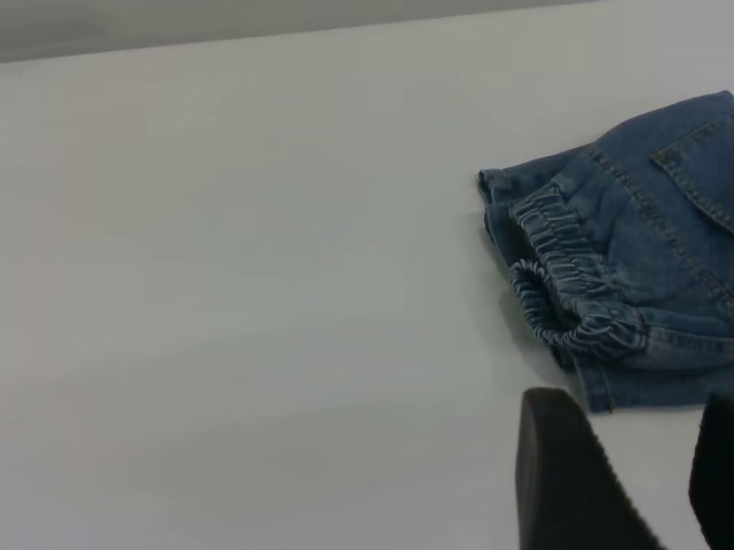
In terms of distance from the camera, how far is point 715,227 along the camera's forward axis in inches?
21.45

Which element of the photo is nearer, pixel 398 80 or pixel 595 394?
pixel 595 394

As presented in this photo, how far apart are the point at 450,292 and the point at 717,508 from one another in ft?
1.36

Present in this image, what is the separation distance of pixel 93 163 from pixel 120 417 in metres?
0.25

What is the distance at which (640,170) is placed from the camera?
0.58 metres

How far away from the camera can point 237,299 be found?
52.4 centimetres

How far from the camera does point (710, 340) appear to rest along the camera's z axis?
1.583 feet

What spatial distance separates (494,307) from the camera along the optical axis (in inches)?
20.76

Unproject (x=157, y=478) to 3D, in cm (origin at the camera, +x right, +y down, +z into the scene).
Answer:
(-13.6, 12.2, 44.4)

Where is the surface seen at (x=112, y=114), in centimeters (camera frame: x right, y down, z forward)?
(-23.8, -15.6, 64.5)

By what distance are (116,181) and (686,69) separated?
55.4cm

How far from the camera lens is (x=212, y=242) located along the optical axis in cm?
55.7

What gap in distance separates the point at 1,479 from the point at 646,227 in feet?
1.58

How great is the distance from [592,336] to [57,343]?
1.214ft

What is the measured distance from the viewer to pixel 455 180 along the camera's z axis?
60.7cm

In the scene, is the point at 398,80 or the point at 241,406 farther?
the point at 398,80

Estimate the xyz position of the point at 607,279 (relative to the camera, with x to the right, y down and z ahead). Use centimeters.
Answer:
(16.8, -0.4, 51.2)

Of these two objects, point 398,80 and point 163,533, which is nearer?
point 163,533

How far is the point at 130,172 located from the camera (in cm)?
60.1

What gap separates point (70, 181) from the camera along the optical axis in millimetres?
595

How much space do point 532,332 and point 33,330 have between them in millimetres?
355
